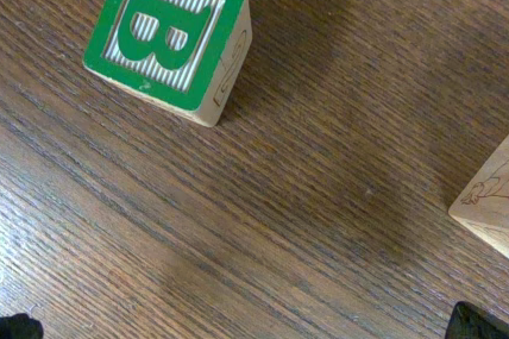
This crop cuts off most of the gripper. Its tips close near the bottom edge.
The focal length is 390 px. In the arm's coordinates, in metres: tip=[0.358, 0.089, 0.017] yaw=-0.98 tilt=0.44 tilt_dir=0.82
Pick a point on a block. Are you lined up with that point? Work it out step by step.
Block: at (173, 37)
Going straight down, the gripper lands at: (238, 301)
Offset right in the image ≈ -0.013 m
Offset up in the image ≈ 0.070 m
Image right, in the arm's axes = (cos(yaw), sin(yaw)) = (cos(-0.98), sin(-0.98)) = (0.557, -0.830)
Image up, in the arm's axes = (-sin(yaw), cos(yaw)) = (0.830, 0.557)
Move = offset right × image right + offset up × image up = -0.013 × (0.557, -0.830) + 0.070 × (0.830, 0.557) = (0.051, 0.050) m
Target = tip + move = (0.358, 0.089) + (0.051, 0.050) = (0.409, 0.139) m
Length of the move = √(0.051² + 0.050²) = 0.071 m
Lined up (within 0.02 m)? 0.071 ≥ 0.02, so no
